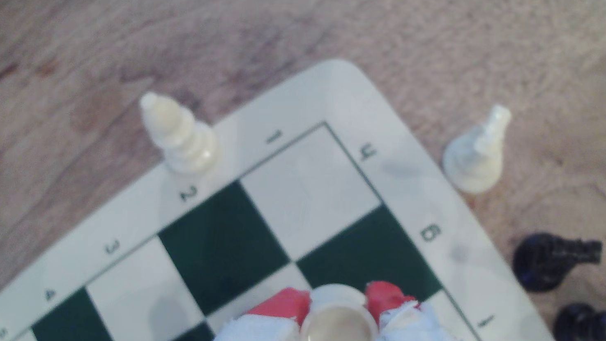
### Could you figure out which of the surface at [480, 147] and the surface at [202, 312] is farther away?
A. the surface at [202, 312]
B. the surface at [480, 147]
A. the surface at [202, 312]

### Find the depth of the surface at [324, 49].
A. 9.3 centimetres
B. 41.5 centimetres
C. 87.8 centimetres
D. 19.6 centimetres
D. 19.6 centimetres

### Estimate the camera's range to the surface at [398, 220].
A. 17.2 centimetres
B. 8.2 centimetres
A. 17.2 centimetres

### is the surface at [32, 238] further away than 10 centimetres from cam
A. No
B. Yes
B. Yes

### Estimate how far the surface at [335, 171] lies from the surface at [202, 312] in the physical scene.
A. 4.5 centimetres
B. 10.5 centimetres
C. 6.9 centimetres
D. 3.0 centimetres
C. 6.9 centimetres

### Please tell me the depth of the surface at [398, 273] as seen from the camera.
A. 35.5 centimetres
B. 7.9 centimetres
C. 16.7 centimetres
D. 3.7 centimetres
C. 16.7 centimetres

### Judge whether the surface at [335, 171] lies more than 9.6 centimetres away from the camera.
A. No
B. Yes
B. Yes

